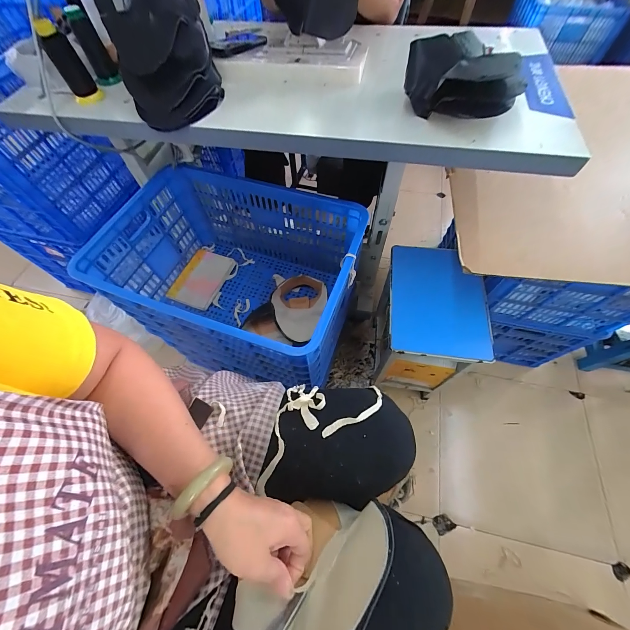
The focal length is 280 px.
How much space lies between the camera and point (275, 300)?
80.6 centimetres

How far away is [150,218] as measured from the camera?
0.76m

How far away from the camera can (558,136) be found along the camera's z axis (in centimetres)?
48.5

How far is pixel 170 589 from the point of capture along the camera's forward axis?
0.26 meters

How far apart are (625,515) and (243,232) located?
1472 millimetres

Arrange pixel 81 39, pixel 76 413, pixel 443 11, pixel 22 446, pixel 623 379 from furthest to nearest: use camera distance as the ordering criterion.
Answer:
pixel 443 11, pixel 623 379, pixel 81 39, pixel 76 413, pixel 22 446

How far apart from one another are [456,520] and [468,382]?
44.6 cm

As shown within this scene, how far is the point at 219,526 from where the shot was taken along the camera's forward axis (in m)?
0.25

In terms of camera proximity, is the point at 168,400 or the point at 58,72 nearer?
the point at 168,400

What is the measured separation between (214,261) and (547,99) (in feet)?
3.04

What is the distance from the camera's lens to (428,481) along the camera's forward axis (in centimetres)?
89.1

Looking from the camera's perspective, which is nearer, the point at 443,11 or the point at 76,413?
the point at 76,413

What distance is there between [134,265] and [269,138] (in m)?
0.51

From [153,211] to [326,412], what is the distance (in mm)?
752

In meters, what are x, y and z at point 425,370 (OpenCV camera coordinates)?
(0.313, 0.156, 0.783)

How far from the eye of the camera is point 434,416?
97.5 cm

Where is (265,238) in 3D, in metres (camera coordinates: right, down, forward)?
(-0.162, -0.252, 0.910)

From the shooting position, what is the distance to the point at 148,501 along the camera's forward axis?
288mm

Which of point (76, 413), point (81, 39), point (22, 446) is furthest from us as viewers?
point (81, 39)

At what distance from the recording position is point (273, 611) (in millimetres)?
269

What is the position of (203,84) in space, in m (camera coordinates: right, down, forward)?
(-0.241, -0.499, 0.598)

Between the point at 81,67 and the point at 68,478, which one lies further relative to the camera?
the point at 81,67

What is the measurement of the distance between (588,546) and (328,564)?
3.294 ft
